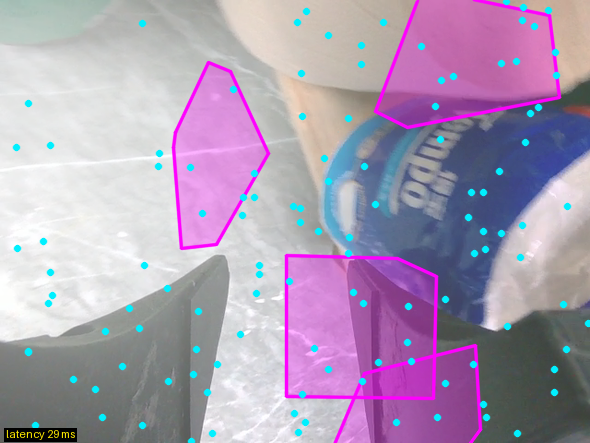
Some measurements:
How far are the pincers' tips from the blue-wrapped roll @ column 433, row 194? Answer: 60 mm
